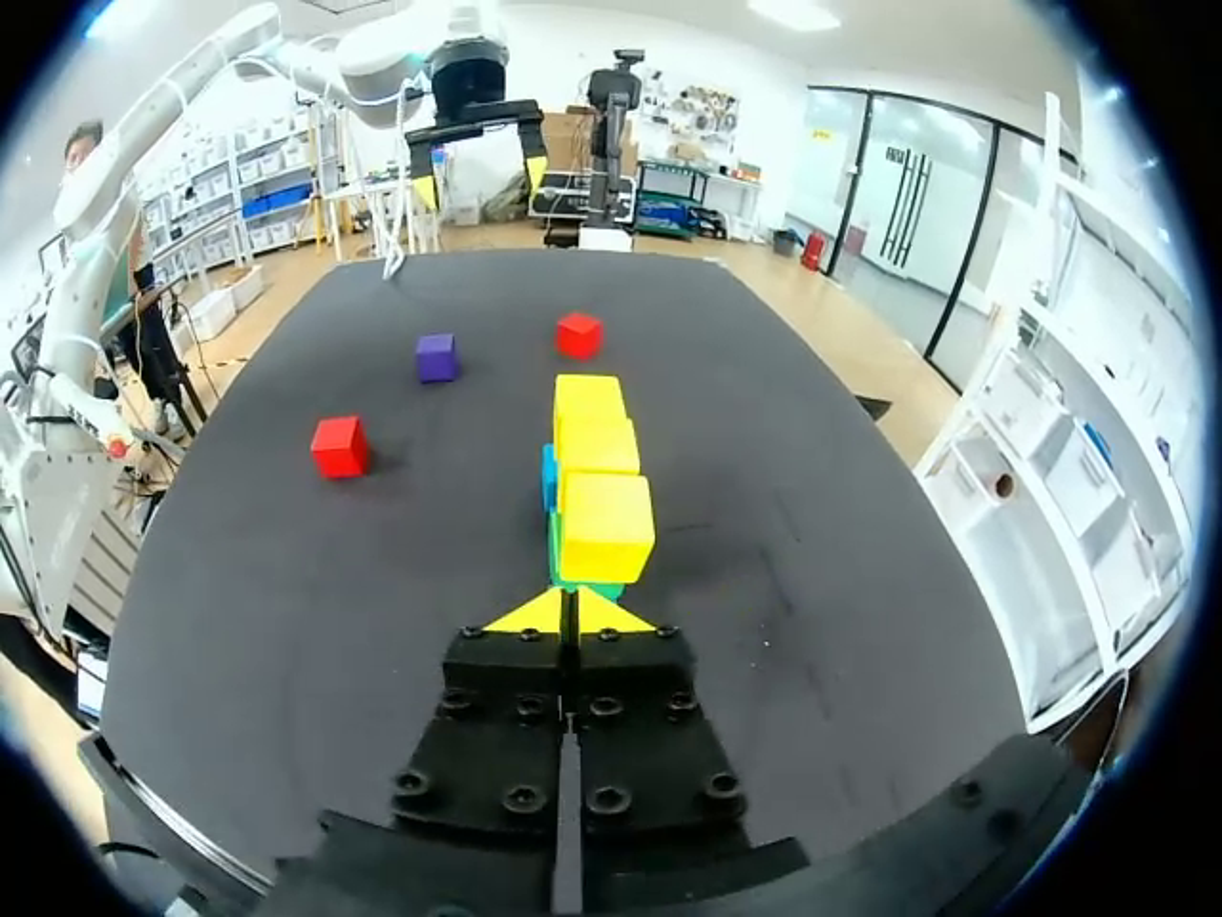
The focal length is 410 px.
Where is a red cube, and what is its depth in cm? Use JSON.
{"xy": [340, 449], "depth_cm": 22.5}
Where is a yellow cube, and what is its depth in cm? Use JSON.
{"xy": [608, 516], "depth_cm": 13.4}
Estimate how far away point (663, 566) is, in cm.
22.0
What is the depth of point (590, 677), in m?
0.07
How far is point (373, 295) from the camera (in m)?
0.45
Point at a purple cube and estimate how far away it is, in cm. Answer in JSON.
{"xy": [434, 352], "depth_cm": 30.8}
